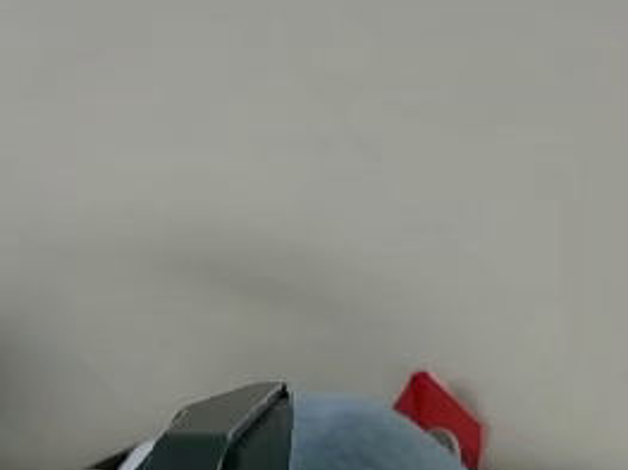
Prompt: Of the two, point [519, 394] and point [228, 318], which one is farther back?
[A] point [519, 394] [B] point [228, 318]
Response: B

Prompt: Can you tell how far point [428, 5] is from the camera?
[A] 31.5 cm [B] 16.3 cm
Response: A

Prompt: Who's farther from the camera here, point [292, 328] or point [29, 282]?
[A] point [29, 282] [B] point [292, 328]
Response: A

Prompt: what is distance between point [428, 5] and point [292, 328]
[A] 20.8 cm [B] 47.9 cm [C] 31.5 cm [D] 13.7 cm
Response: D

